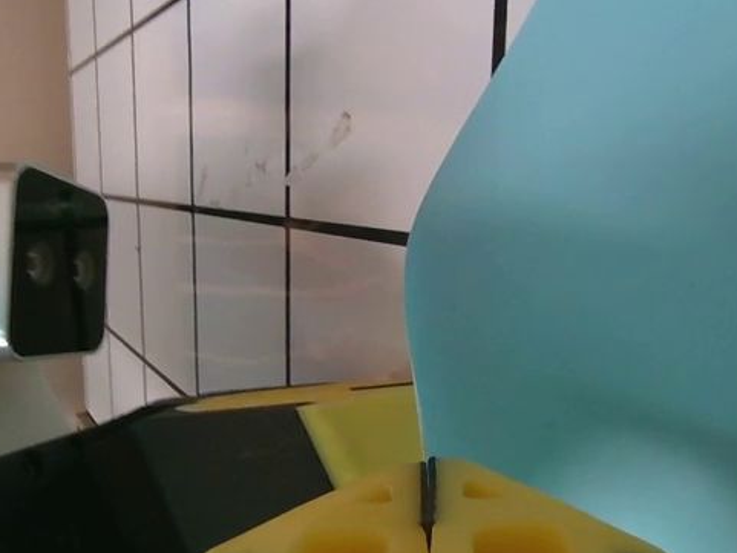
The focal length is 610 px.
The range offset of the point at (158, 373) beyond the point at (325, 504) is 296 millimeters.
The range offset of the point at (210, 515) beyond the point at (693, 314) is 34 millimeters.
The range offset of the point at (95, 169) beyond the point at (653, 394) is 383 millimeters.
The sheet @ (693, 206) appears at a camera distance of 86 millimeters.
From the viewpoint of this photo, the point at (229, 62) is 251 millimeters away.
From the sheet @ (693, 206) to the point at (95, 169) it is 473 millimeters.
